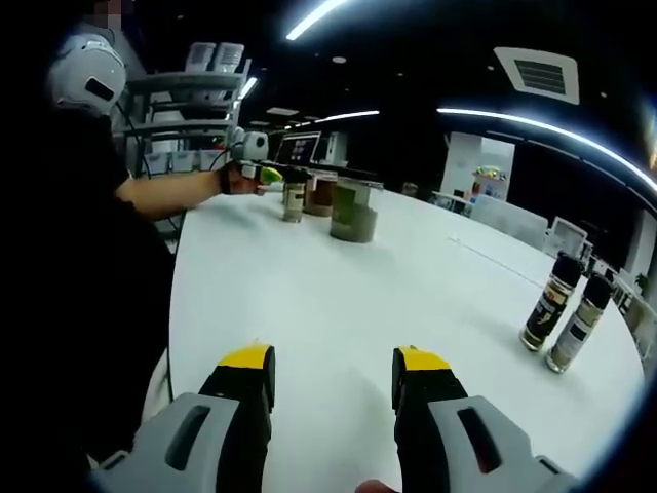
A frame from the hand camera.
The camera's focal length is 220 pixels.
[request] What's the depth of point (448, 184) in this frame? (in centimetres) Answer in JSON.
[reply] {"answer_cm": 451.2}
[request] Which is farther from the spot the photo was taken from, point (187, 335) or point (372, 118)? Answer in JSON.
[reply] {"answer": "point (372, 118)"}
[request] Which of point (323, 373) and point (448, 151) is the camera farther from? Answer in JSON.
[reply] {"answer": "point (448, 151)"}
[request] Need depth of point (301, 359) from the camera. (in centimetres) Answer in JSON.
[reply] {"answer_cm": 13.9}
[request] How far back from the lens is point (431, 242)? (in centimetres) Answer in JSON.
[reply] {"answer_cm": 44.8}
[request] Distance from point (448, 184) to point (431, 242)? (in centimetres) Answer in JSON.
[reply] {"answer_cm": 501.4}
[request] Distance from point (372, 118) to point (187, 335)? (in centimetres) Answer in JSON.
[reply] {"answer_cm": 585.2}
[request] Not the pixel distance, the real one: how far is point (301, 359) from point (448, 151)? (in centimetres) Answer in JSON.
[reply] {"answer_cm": 565.6}
